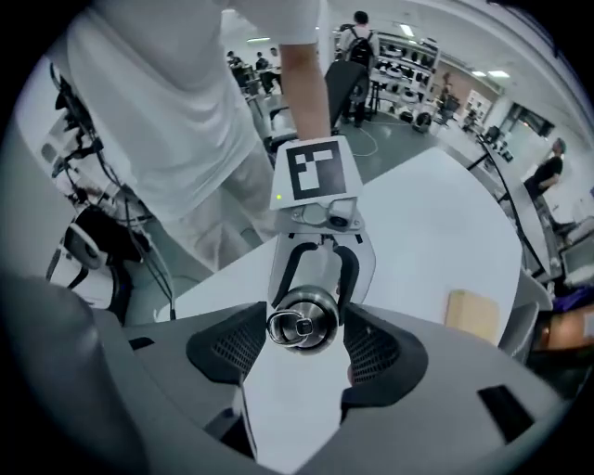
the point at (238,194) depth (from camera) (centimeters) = 43.1
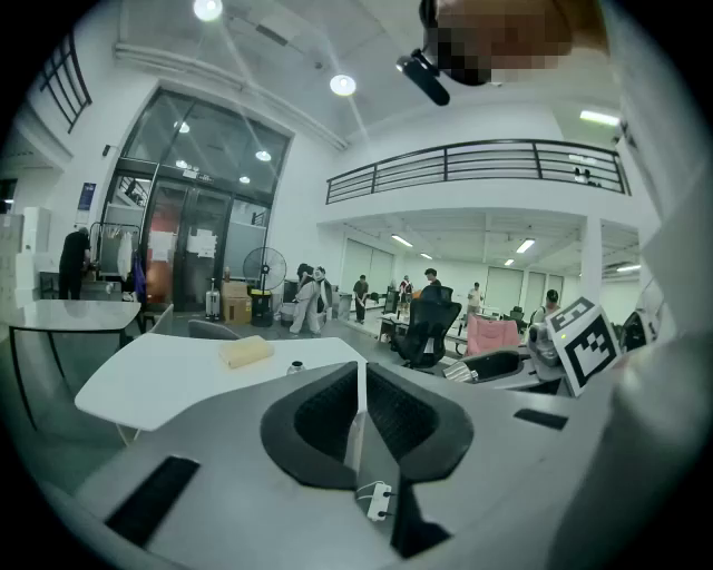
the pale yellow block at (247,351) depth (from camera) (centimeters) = 64.0
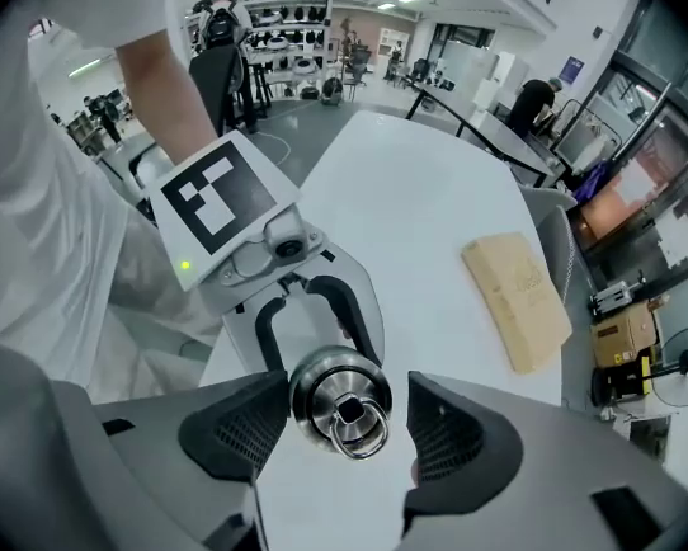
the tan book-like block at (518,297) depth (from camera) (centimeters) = 23.6
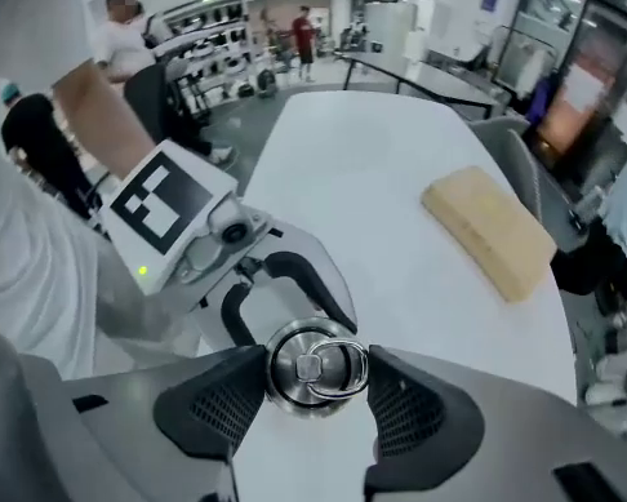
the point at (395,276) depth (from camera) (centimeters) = 24.5
